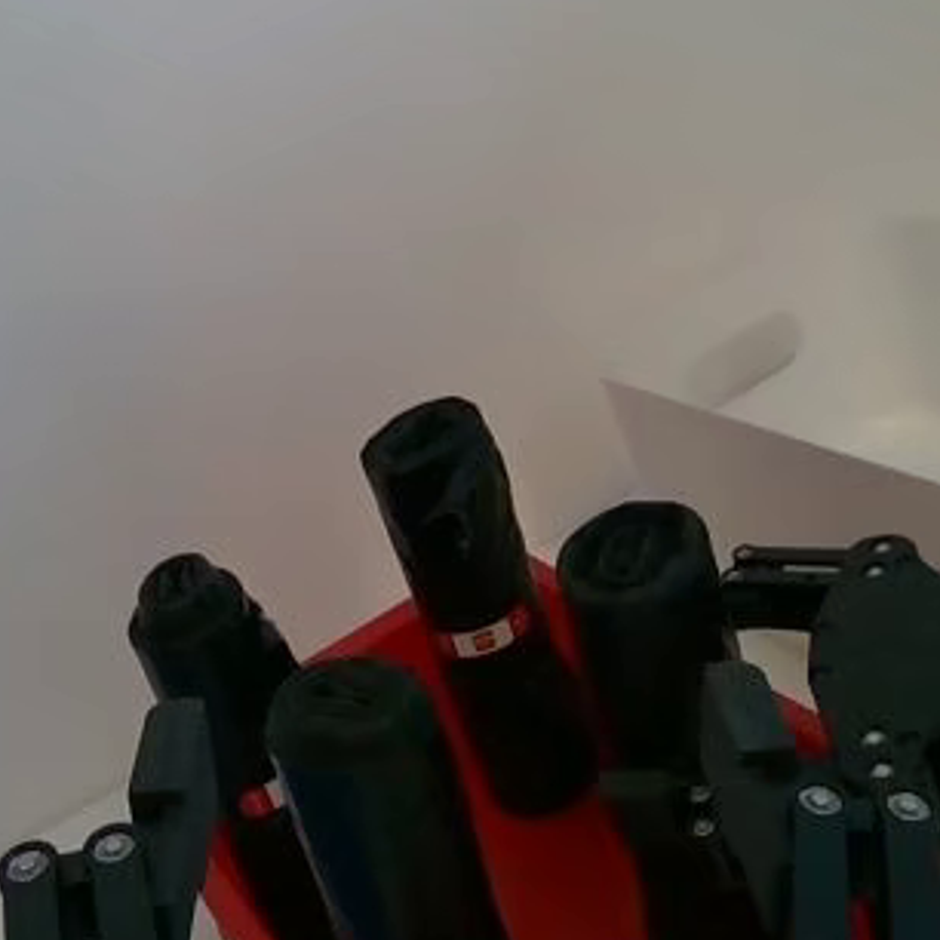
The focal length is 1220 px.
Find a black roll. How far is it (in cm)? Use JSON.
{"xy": [357, 741], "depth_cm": 27.0}
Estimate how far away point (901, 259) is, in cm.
60.0
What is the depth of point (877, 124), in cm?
69.8
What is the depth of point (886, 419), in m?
0.627
